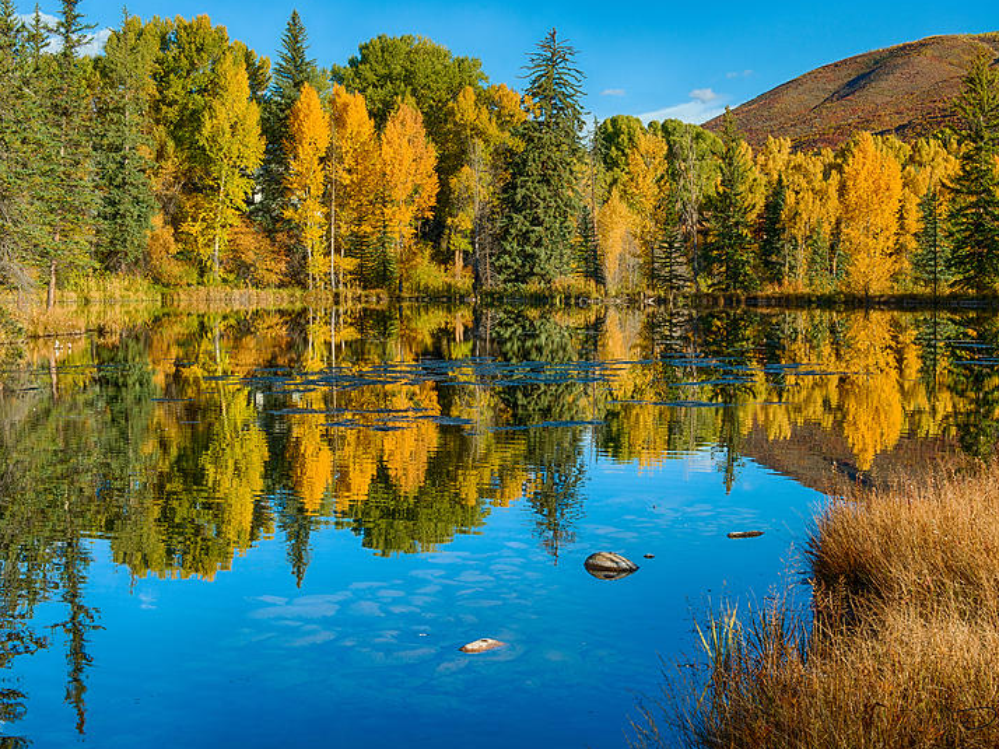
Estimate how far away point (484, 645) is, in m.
6.59
